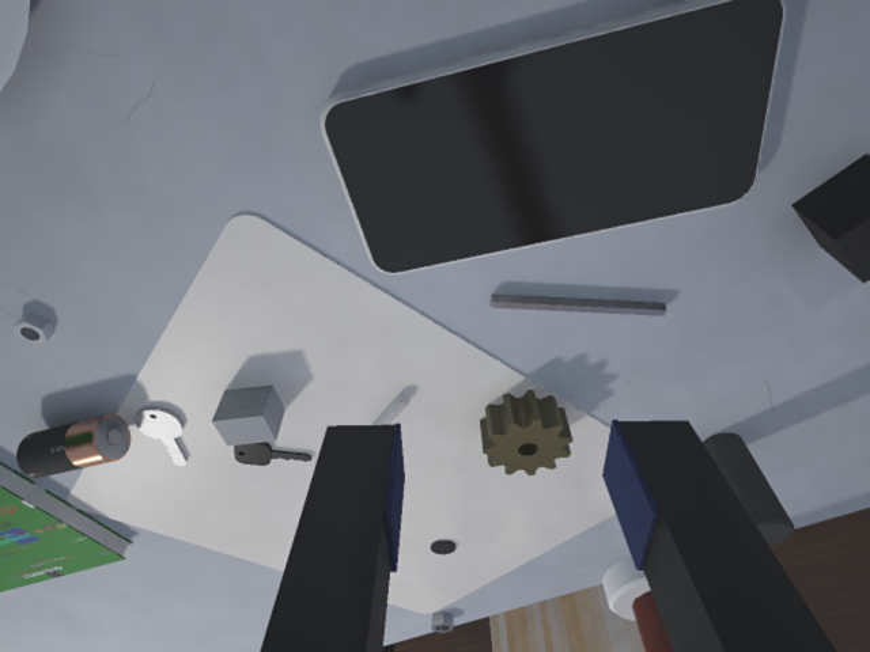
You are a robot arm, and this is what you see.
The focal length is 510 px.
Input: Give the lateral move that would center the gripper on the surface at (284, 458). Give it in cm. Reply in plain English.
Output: Laterally, the surface at (284, 458) lies away from the gripper tips by 10.8 cm to the left.
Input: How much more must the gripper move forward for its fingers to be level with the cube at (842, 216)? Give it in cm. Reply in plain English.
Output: Only counting the approach direction, the cube at (842, 216) is forward of the fingertip plane by 11.8 cm.
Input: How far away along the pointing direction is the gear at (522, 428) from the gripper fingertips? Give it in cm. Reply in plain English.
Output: Counting only the direction the gripper points, the gear at (522, 428) is ahead of the jaw tips by 13.4 cm.
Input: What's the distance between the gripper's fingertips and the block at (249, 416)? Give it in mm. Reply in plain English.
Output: The block at (249, 416) lies roughly 196 mm from the fingertips.
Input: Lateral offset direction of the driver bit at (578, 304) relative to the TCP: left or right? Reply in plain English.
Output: To center on the driver bit at (578, 304), the arm must translate right.
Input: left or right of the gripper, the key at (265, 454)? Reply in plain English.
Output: To bring the tool in line with the key at (265, 454), nudge it left.
